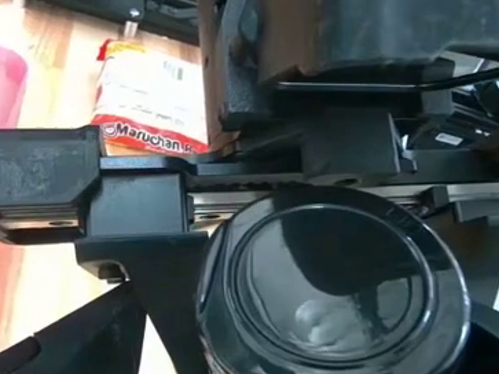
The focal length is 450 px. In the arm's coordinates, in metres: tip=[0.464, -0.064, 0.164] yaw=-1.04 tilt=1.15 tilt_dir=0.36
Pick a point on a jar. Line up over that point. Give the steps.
Jar: at (331, 312)
Going straight down, the gripper lands at: (279, 299)
Error right in the picture ≈ -0.005 m, after correcting for the viewing angle (in raw pixels, the point is right of the landing spot)
Error up in the picture ≈ -0.023 m
Picture right, in the arm's axes = (cos(yaw), sin(yaw)) = (cos(-1.04), sin(-1.04)) = (0.506, -0.862)
Picture up, in the arm's axes = (-sin(yaw), cos(yaw)) = (0.862, 0.506)
Move = error right · picture right + error up · picture up = -0.005 · (0.506, -0.862) + (-0.023) · (0.862, 0.506) = (-0.022, -0.007) m
Target = tip + move = (0.464, -0.064) + (-0.022, -0.007) = (0.442, -0.071) m
Distance to move = √((-0.022)² + (-0.007)²) = 0.023 m
Lined up before the move (within 0.02 m)? 0.023 ≥ 0.02, so no
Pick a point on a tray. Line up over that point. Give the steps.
Tray: at (2, 72)
Going straight down, the gripper lands at: (279, 299)
Error right in the picture ≈ -0.136 m
Error up in the picture ≈ 0.201 m
Picture right, in the arm's axes = (cos(yaw), sin(yaw)) = (cos(-1.04), sin(-1.04)) = (0.506, -0.862)
Picture up, in the arm's axes = (-sin(yaw), cos(yaw)) = (0.862, 0.506)
Move = error right · picture right + error up · picture up = -0.136 · (0.506, -0.862) + 0.201 · (0.862, 0.506) = (0.104, 0.219) m
Target = tip + move = (0.464, -0.064) + (0.104, 0.219) = (0.568, 0.155) m
Distance to move = √(0.104² + 0.219²) = 0.242 m
Lined up before the move (within 0.02 m)? 0.242 ≥ 0.02, so no
